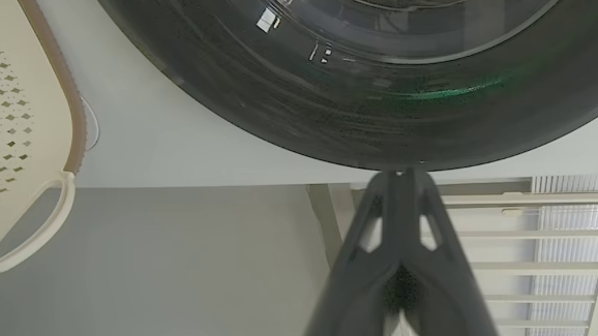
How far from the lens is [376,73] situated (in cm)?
41.0

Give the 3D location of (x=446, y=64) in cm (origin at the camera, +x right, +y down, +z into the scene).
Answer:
(12.0, -8.3, 39.0)

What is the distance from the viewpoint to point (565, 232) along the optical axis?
5.120 ft

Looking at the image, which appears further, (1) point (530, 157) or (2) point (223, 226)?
(2) point (223, 226)

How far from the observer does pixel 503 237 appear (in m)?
1.66

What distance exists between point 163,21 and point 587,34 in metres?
0.32

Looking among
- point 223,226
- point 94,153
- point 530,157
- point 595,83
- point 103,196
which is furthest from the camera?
point 223,226

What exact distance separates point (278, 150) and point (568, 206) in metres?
1.36

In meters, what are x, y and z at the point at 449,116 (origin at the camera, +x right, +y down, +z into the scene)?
(0.127, -0.042, 0.406)

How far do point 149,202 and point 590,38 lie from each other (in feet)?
2.28

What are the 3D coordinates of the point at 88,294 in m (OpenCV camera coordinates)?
(-0.264, 0.160, 0.731)

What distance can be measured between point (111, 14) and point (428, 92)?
265 millimetres

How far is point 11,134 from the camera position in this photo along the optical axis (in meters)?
0.52

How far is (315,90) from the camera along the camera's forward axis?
1.393 feet

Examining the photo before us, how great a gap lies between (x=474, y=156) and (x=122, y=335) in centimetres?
59.8

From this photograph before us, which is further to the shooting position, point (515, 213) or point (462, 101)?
point (515, 213)

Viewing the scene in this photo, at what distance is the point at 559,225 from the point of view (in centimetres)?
159.7

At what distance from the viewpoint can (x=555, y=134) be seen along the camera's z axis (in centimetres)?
38.4

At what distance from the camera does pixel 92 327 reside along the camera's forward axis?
738mm

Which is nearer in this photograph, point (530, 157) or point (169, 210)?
point (530, 157)

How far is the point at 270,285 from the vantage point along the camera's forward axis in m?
1.31

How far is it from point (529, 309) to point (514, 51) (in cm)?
178.8

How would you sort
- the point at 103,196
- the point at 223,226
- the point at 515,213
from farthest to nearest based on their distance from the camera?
the point at 515,213, the point at 223,226, the point at 103,196
